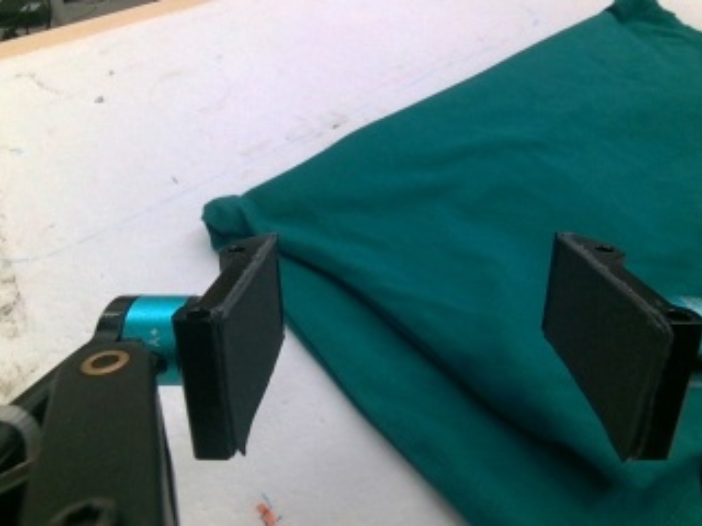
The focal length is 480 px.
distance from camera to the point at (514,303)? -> Approximately 7.5 inches.
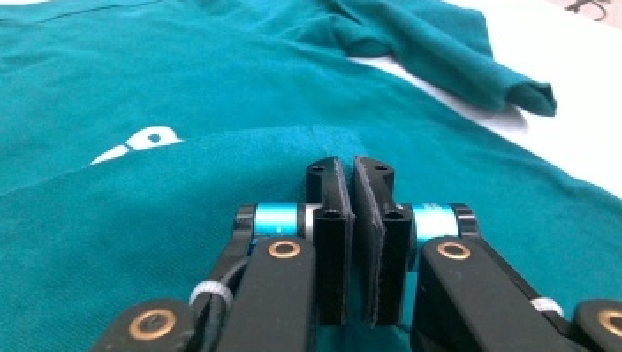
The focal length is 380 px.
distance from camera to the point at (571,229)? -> Approximately 7.1 inches.
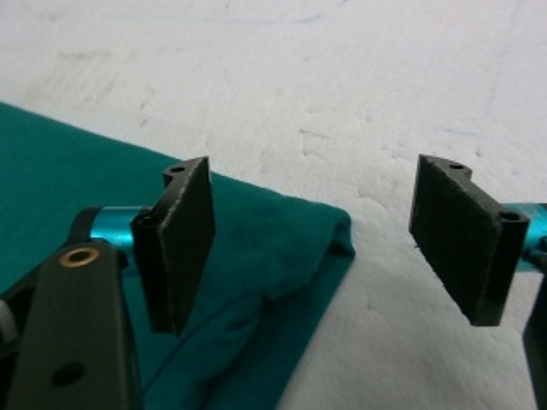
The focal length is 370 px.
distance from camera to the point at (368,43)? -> Approximately 6.5 inches.
